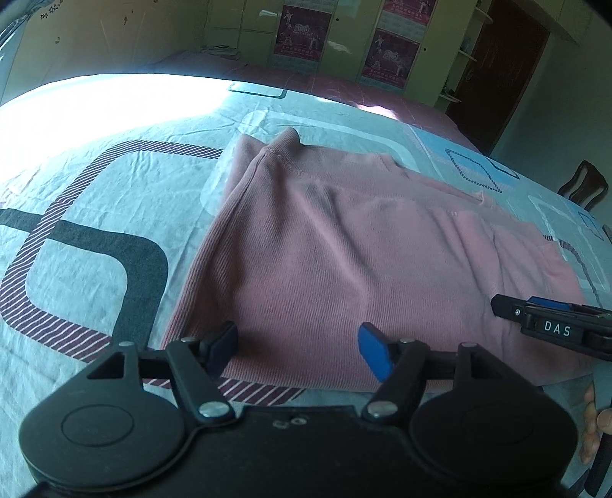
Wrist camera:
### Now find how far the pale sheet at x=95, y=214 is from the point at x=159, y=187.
Looks like 6.7cm.

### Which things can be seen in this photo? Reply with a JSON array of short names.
["pink ribbed garment", "light blue patterned sheet", "black gripper", "black device marked DAS", "hand", "posters", "cupboards", "brown door", "dark chair back"]

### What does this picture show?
A pair of black gripper jaws is in front of a pink ribbed garment spread on a light blue patterned sheet, with a hand and a black device at the right and a room with posters behind.

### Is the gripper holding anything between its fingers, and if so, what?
No, the gripper's fingers are open with nothing held between them.

